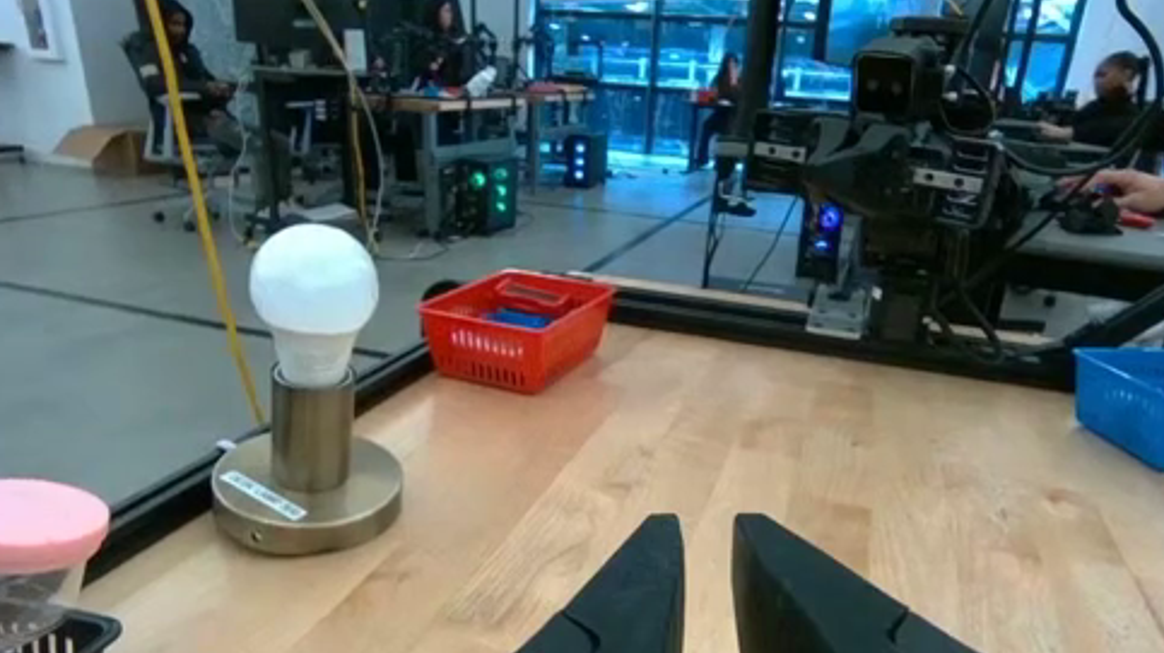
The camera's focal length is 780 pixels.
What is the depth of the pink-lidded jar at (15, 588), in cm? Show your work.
Real size ≈ 5.0 cm
Edges: (15, 480), (15, 649)
Size in pixels = 649 - 480 = 169 px
Distance = focal length * real size / size in pixels = 780 * 5.0 / 169 = 23.1 cm
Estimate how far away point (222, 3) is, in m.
3.75
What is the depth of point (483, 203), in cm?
416.5
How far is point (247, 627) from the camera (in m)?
0.34
